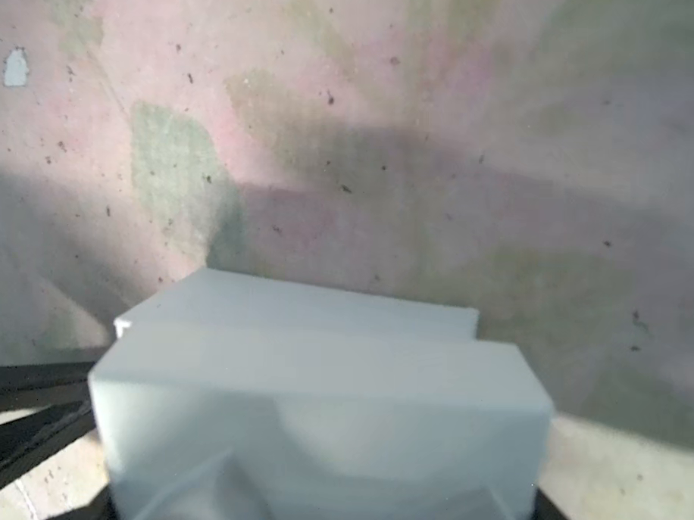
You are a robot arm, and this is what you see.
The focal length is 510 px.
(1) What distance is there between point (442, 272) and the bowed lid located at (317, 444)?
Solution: 2.1 in
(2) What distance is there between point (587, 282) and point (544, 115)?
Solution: 1.3 in
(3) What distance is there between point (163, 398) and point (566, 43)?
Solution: 3.5 in
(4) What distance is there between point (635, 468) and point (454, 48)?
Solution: 3.5 in
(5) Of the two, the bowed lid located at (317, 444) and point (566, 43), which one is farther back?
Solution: Point (566, 43)
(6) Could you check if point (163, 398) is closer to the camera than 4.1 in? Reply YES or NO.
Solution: YES
